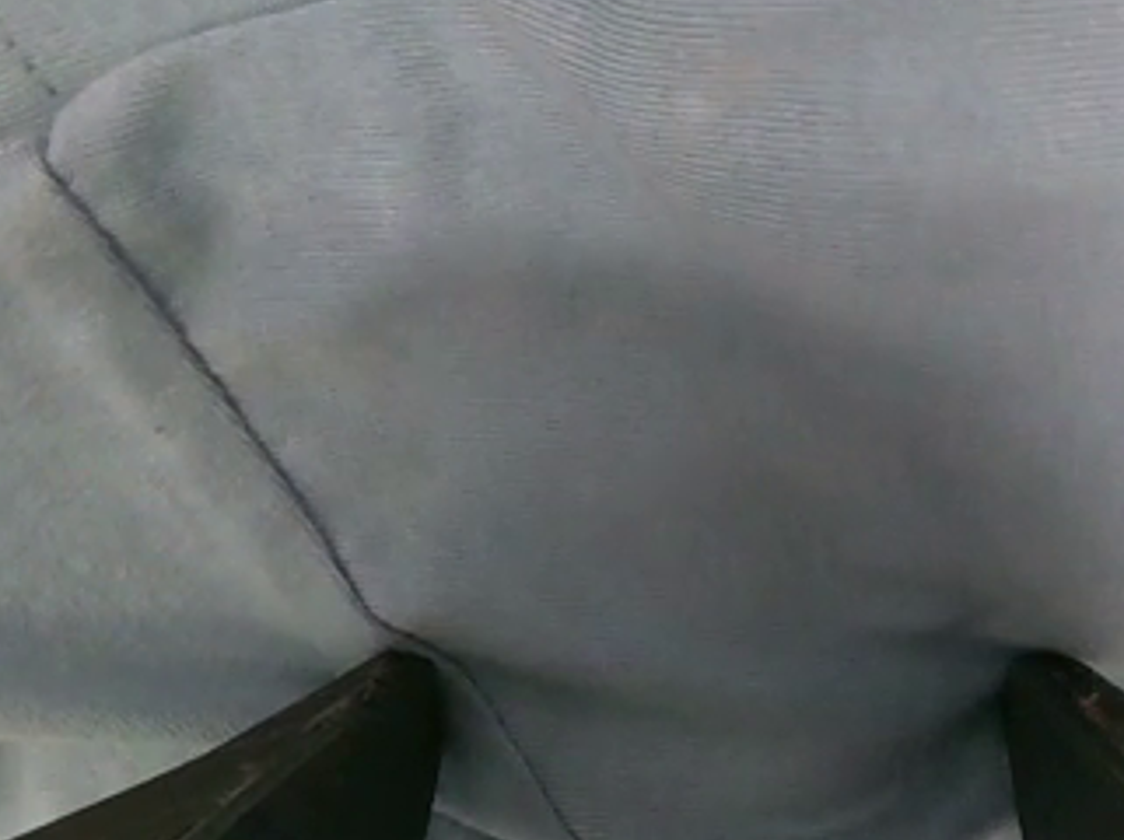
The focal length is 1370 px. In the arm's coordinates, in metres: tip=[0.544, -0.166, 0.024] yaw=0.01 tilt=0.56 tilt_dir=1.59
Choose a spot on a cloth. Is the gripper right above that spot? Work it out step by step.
Cloth: pixel (723, 204)
Going straight down, the gripper lands at: (712, 672)
Error right in the picture ≈ 0.003 m
Error up in the picture ≈ 0.051 m
Picture right, in the arm's axes = (cos(yaw), sin(yaw)) = (cos(0.01), sin(0.01)) = (1.000, 0.010)
Picture up, in the arm's axes = (-sin(yaw), cos(yaw)) = (-0.010, 1.000)
Move = error right × picture right + error up × picture up = 0.003 × (1.000, 0.010) + 0.051 × (-0.010, 1.000) = (0.002, 0.051) m
Goal = tip + move = (0.544, -0.166) + (0.002, 0.051) = (0.546, -0.115) m
Distance to move = √(0.002² + 0.051²) = 0.051 m
Lined up (within 0.02 m)? 0.051 ≥ 0.02, so no
